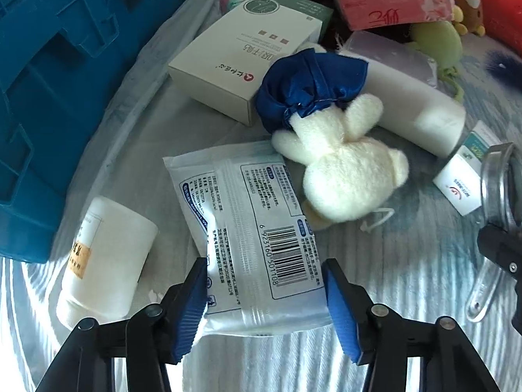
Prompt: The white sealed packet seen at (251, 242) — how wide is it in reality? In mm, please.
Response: 56 mm

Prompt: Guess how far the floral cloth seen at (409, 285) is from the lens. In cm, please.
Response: 11.8 cm

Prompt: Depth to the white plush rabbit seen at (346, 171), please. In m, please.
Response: 0.109 m

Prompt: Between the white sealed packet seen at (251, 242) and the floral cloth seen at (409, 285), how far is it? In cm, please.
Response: 9.7 cm

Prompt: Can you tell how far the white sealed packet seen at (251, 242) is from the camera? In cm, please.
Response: 10.8 cm

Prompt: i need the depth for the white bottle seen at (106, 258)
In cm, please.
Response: 10.5 cm

